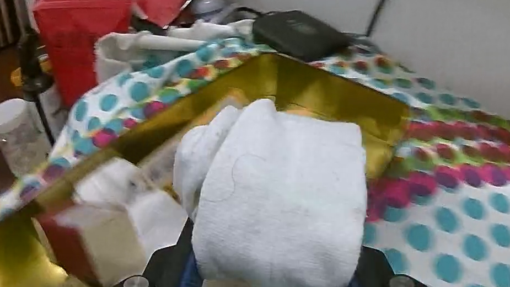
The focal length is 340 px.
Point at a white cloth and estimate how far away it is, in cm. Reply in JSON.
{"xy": [276, 207], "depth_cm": 9.1}
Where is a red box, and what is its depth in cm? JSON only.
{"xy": [74, 16], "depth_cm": 38.0}
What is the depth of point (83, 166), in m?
0.20
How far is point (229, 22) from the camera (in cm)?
47.1
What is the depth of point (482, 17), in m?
0.34
